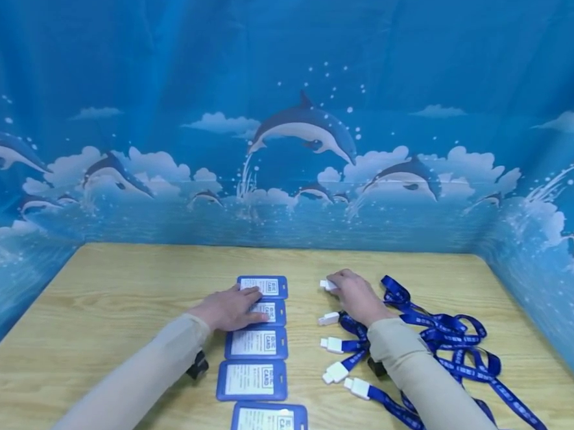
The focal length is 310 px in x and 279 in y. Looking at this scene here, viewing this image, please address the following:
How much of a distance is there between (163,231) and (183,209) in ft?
0.349

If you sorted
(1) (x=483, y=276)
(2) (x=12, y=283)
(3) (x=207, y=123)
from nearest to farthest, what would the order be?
(3) (x=207, y=123)
(2) (x=12, y=283)
(1) (x=483, y=276)

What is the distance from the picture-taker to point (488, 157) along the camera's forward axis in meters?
0.581

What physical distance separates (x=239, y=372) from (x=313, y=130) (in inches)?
18.52

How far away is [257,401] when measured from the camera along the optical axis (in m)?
0.474

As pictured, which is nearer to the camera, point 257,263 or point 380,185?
point 380,185

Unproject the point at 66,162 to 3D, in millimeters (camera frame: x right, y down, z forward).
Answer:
(-417, -110, 560)

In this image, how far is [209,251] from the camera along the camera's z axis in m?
0.752

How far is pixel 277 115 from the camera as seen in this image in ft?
1.690

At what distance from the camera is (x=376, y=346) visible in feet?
1.566

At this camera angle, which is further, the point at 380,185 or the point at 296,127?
the point at 380,185

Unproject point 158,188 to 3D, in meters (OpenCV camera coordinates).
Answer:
(-0.265, -0.061, 0.619)

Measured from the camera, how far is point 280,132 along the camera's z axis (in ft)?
1.761

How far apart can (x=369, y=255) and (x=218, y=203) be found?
39.9 cm

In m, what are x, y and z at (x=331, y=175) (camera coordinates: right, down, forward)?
(0.087, -0.086, 0.606)

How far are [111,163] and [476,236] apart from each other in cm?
83.0

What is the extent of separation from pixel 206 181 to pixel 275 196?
0.146 meters

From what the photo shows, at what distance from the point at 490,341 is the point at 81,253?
2.925ft

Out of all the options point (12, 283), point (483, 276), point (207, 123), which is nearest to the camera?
point (207, 123)

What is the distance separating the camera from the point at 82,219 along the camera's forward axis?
0.686 meters

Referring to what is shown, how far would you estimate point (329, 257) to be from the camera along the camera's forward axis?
0.766 metres

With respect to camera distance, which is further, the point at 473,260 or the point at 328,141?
the point at 473,260

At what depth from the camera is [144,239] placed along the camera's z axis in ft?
2.443
